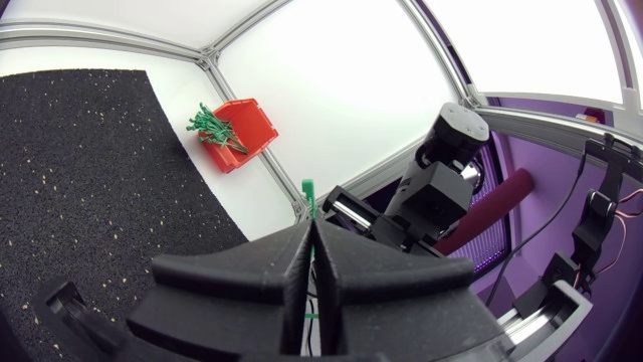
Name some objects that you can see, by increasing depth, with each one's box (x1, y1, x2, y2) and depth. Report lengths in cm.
- red plastic bin: [202, 99, 278, 173], 68.3 cm
- dark red cylinder: [434, 168, 534, 255], 185.1 cm

